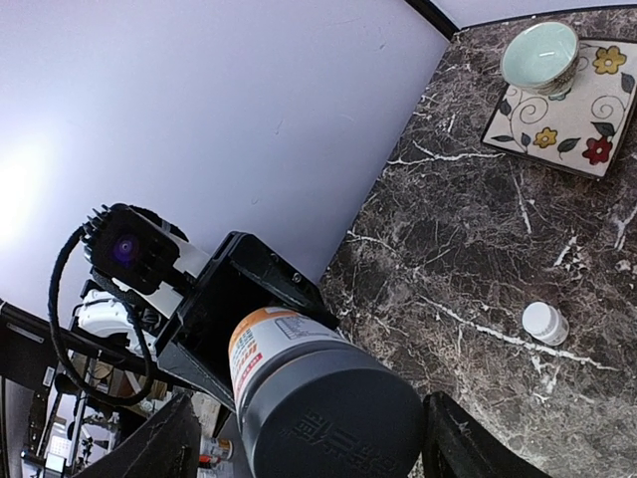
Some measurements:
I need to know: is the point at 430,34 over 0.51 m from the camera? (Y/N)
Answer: Y
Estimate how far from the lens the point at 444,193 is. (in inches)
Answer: Estimated at 19.3 in.
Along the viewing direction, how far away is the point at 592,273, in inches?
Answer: 10.1 in or so.
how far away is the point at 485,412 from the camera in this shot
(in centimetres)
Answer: I'd say 29.9 cm.
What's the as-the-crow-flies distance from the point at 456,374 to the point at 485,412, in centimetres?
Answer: Somewhere around 6.2 cm.
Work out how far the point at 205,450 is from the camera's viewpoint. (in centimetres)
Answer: Maybe 67.0 cm.
